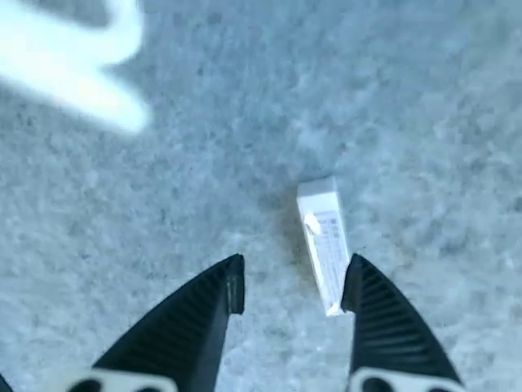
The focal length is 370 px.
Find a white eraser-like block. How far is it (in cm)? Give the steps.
Location: (318, 198)
Opposite edges: (308, 251), (346, 243)
Apparent span = sqrt((346 - 308)^2 + (251 - 243)^2) = 39 px
Physical span: about 1.6 cm
Depth = focal length * physical span / apparent span = 370 * 1.6 / 39 = 15.2 cm
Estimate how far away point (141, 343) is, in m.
0.09
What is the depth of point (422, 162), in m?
0.15
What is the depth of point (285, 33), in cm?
13.0
